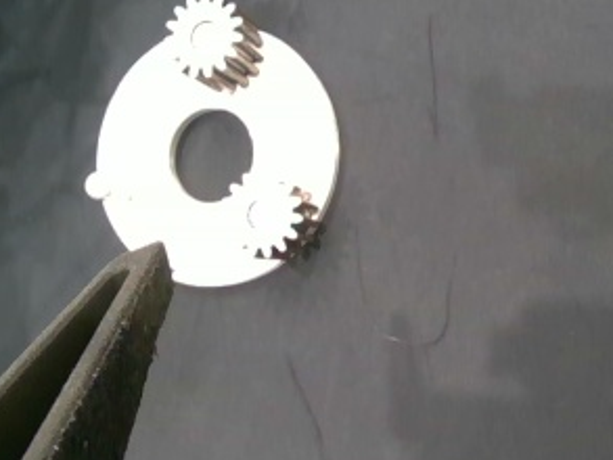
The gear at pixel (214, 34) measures 4.7 centimeters across.
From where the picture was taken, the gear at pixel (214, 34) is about 32.7 centimeters away.
